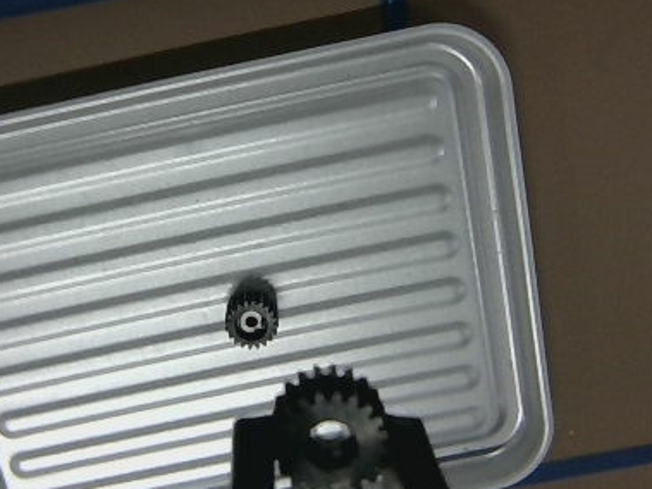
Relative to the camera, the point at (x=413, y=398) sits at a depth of 38.4 cm.
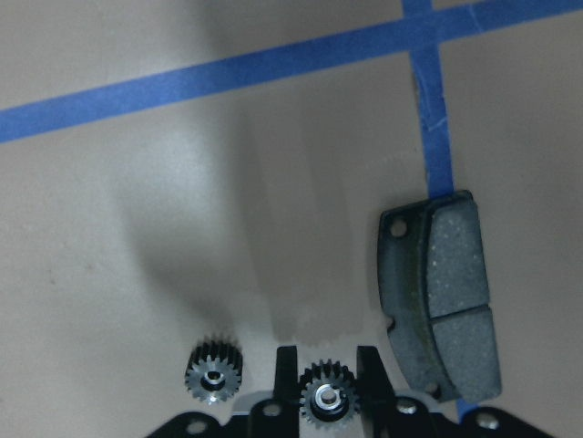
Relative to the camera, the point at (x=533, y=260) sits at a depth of 17.1 cm.
